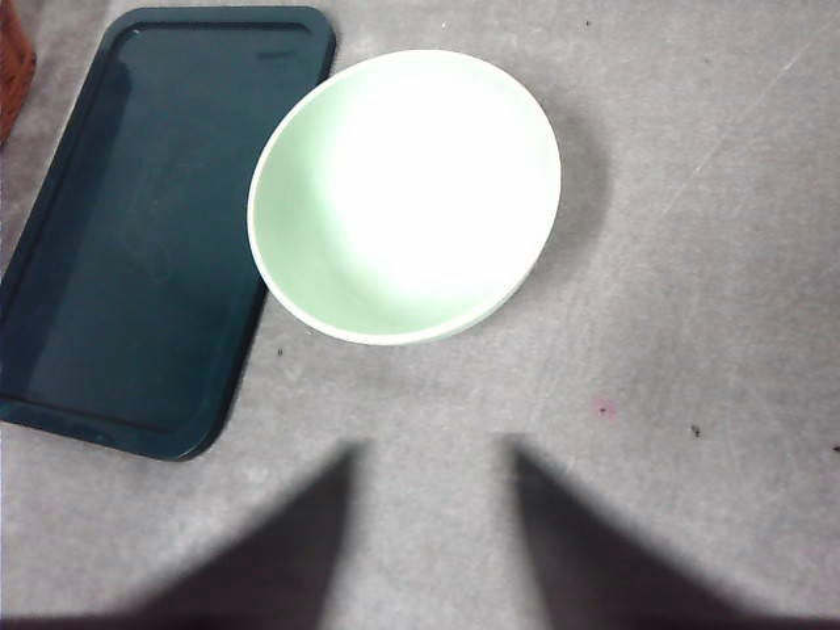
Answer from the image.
I'm wondering whether the bowl is less wide than 70 millimetres. Yes or no?
=> no
Give me the depth of the tray. Roughly is fine. Spell it out.
=> three hundred thirty-seven millimetres
how far the tray at x=145, y=223 from the bowl at x=407, y=197
Roughly is fine. Spell it out.
=> one hundred fifty-one millimetres
